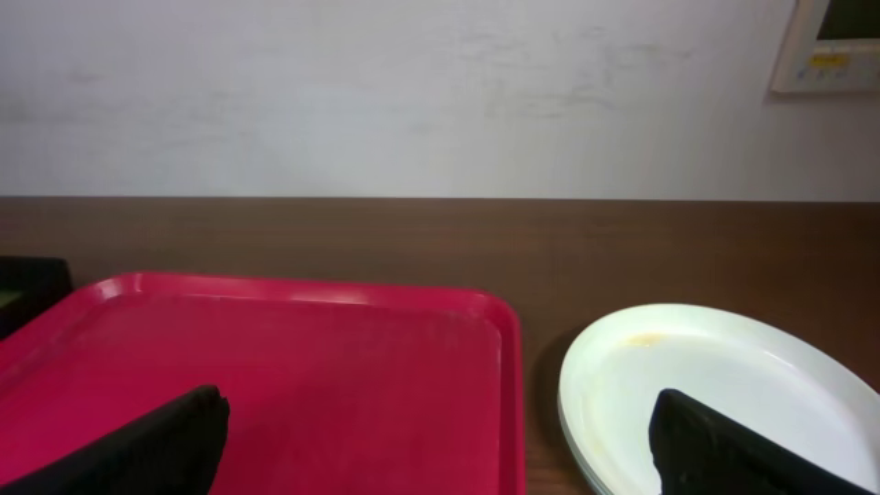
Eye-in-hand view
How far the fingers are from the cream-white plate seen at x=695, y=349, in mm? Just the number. 307
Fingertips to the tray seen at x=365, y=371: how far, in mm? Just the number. 254
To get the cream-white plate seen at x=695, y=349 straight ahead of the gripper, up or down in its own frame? down
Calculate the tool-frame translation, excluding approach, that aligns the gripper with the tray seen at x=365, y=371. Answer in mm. left 55 and down 154
